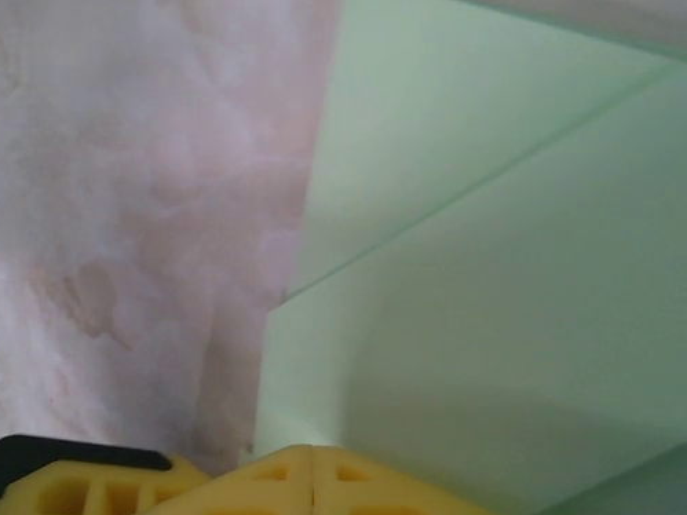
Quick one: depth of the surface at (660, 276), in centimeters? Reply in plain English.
6.4 cm, roughly.
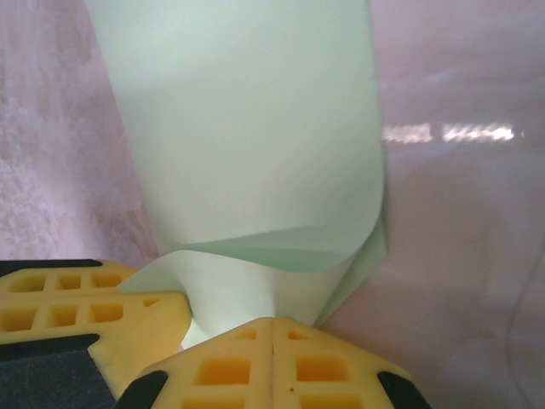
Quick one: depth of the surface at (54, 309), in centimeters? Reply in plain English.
9.9 cm, roughly.
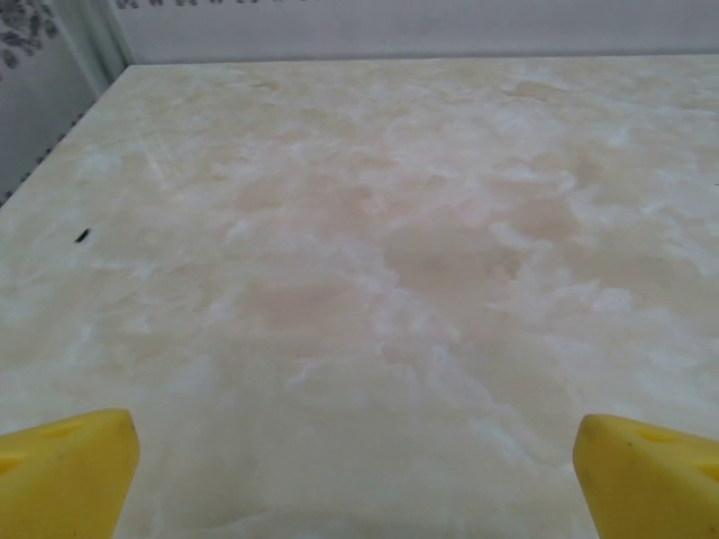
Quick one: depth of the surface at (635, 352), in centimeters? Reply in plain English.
19.6 cm, roughly.
